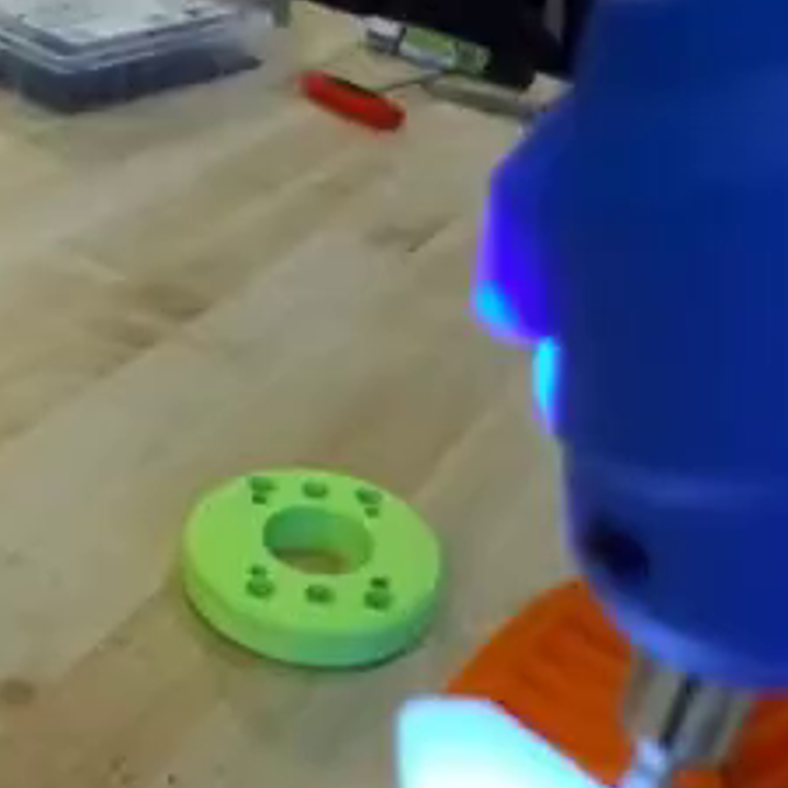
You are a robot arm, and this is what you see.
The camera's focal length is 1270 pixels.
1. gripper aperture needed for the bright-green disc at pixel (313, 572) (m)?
Roughly 0.088 meters
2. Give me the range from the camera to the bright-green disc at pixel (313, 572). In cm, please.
Roughly 44.3 centimeters
